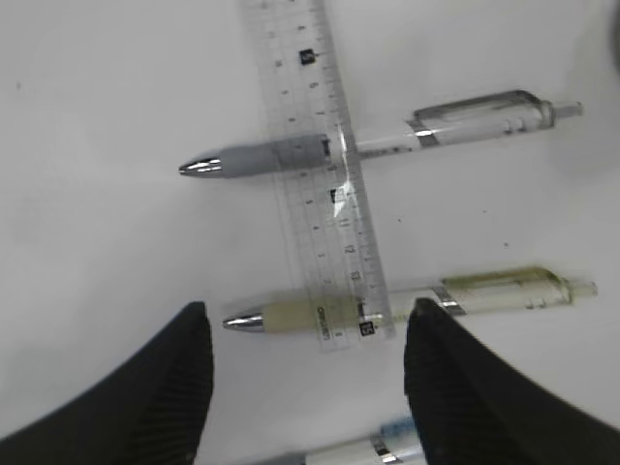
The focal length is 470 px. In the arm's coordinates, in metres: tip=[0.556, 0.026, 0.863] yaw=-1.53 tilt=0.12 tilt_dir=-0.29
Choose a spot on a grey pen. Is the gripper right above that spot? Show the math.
Grey pen: pixel (271, 156)
Going straight down, the gripper lands at: (298, 229)
Offset right in the image: about -0.009 m
Offset up in the image: about 0.027 m
Image right, in the arm's axes = (cos(yaw), sin(yaw)) = (cos(-1.53), sin(-1.53)) = (0.041, -0.999)
Image up, in the arm's axes = (-sin(yaw), cos(yaw)) = (0.999, 0.041)
Move = offset right * image right + offset up * image up = -0.009 * (0.041, -0.999) + 0.027 * (0.999, 0.041) = (0.027, 0.010) m
Goal = tip + move = (0.556, 0.026) + (0.027, 0.010) = (0.583, 0.036) m
Length of the move = sqrt(0.027^2 + 0.010^2) = 0.029 m
Lined up (within 0.02 m)? 0.029 >= 0.02, so no
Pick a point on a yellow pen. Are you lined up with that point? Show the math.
Yellow pen: pixel (483, 288)
Going straight down, the gripper lands at: (298, 229)
Offset right in the image: about 0.075 m
Offset up in the image: about -0.025 m
Image right, in the arm's axes = (cos(yaw), sin(yaw)) = (cos(-1.53), sin(-1.53)) = (0.041, -0.999)
Image up, in the arm's axes = (-sin(yaw), cos(yaw)) = (0.999, 0.041)
Move = offset right * image right + offset up * image up = 0.075 * (0.041, -0.999) + (-0.025) * (0.999, 0.041) = (-0.022, -0.076) m
Goal = tip + move = (0.556, 0.026) + (-0.022, -0.076) = (0.534, -0.050) m
Length of the move = sqrt((-0.022)^2 + (-0.076)^2) = 0.079 m
Lined up (within 0.02 m)? 0.079 >= 0.02, so no
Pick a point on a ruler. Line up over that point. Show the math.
Ruler: pixel (310, 145)
Going straight down, the gripper lands at: (298, 229)
Offset right in the image: about 0.005 m
Offset up in the image: about 0.032 m
Image right, in the arm's axes = (cos(yaw), sin(yaw)) = (cos(-1.53), sin(-1.53)) = (0.041, -0.999)
Image up, in the arm's axes = (-sin(yaw), cos(yaw)) = (0.999, 0.041)
Move = offset right * image right + offset up * image up = 0.005 * (0.041, -0.999) + 0.032 * (0.999, 0.041) = (0.032, -0.004) m
Goal = tip + move = (0.556, 0.026) + (0.032, -0.004) = (0.588, 0.022) m
Length of the move = sqrt(0.032^2 + (-0.004)^2) = 0.032 m
Already lined up (within 0.02 m)? 0.032 >= 0.02, so no
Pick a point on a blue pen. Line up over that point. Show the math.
Blue pen: pixel (387, 448)
Going straight down, the gripper lands at: (298, 229)
Offset right in the image: about 0.038 m
Offset up in the image: about -0.095 m
Image right, in the arm's axes = (cos(yaw), sin(yaw)) = (cos(-1.53), sin(-1.53)) = (0.041, -0.999)
Image up, in the arm's axes = (-sin(yaw), cos(yaw)) = (0.999, 0.041)
Move = offset right * image right + offset up * image up = 0.038 * (0.041, -0.999) + (-0.095) * (0.999, 0.041) = (-0.093, -0.042) m
Goal = tip + move = (0.556, 0.026) + (-0.093, -0.042) = (0.463, -0.016) m
Length of the move = sqrt((-0.093)^2 + (-0.042)^2) = 0.102 m
Already lined up (within 0.02 m)? 0.102 >= 0.02, so no
